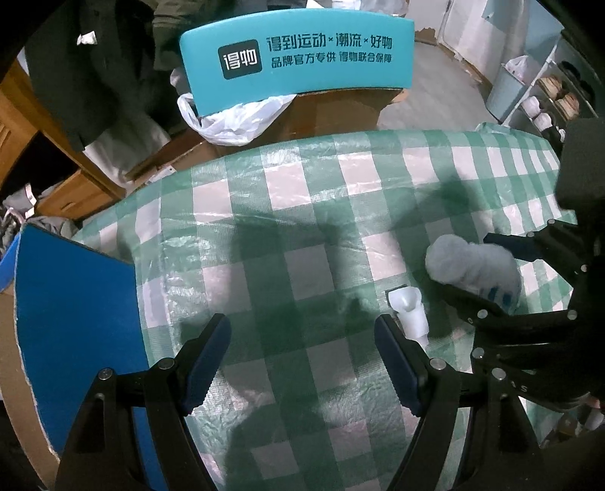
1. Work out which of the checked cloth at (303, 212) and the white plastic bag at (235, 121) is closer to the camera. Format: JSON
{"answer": "checked cloth"}
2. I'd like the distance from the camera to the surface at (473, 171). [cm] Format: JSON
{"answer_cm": 17.7}
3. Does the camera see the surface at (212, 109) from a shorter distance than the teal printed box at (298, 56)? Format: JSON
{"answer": false}
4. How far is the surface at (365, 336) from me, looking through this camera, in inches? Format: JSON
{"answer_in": 6.1}
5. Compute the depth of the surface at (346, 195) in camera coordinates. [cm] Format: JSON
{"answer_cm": 17.3}
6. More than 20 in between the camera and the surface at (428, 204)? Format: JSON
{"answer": false}
